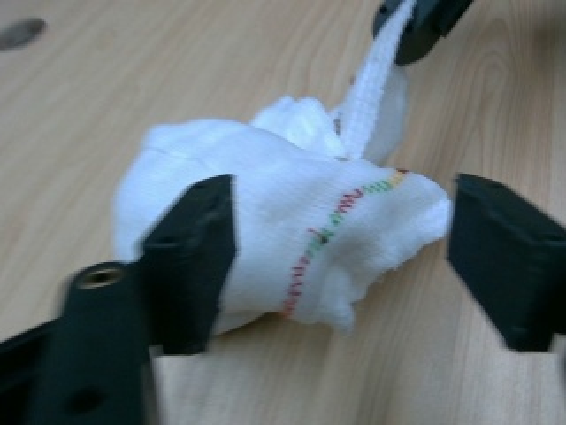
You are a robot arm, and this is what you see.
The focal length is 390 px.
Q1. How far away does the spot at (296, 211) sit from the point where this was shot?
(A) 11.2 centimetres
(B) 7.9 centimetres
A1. A

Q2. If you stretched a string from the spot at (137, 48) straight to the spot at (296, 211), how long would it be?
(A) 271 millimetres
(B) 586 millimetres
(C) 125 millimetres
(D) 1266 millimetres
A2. A

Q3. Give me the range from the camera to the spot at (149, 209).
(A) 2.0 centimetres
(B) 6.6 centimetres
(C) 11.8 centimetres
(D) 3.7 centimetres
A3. C

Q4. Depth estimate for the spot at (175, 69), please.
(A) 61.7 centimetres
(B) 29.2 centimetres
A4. B

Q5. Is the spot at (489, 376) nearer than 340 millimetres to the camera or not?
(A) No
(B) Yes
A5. B

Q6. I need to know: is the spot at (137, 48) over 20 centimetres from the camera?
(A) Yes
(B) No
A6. A

